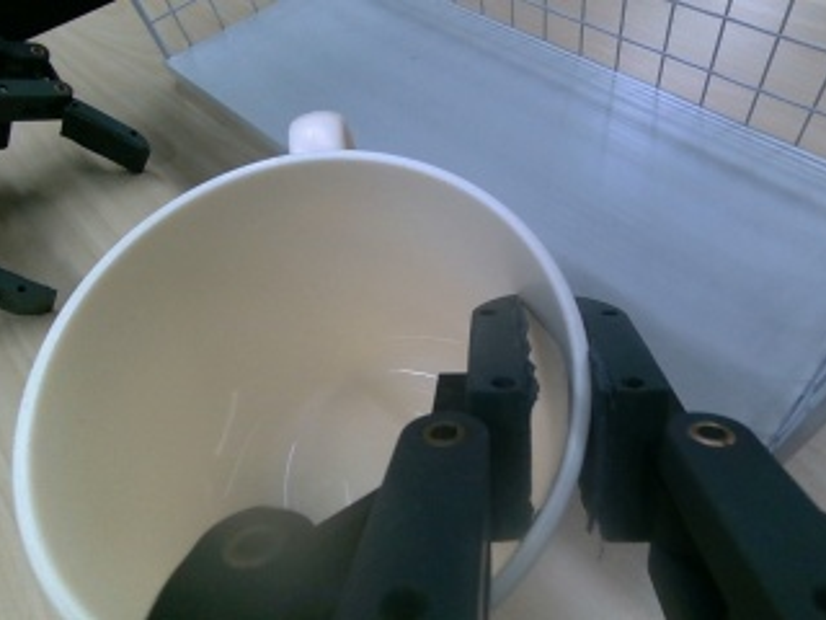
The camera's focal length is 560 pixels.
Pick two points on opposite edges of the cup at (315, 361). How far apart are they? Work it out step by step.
Real size ≈ 9.2 cm
Endpoints: (32, 375), (583, 349)
Size in pixels = √((583 - 32)² + (375 - 349)²) = 552 px
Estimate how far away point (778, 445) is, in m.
0.169
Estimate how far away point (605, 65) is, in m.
0.308
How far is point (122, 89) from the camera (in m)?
0.359
